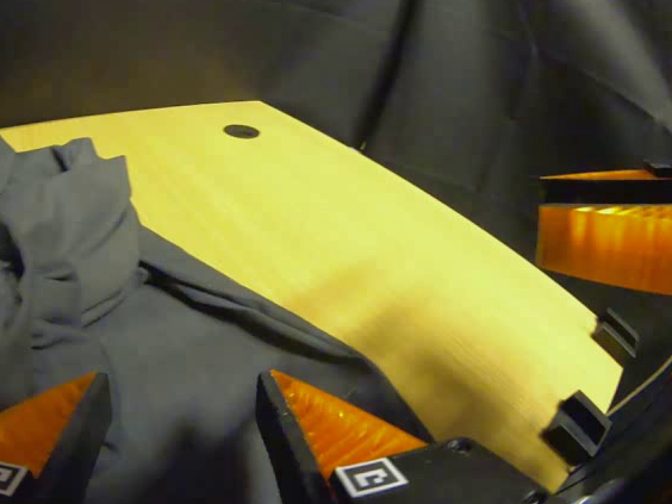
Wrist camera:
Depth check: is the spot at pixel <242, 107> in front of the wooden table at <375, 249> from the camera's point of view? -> no
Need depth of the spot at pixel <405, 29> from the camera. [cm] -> 60.9
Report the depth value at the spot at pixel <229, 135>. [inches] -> 19.6
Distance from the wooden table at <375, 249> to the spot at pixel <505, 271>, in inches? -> 7.7
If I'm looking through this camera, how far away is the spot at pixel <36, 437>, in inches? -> 2.8
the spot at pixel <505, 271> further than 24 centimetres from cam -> yes
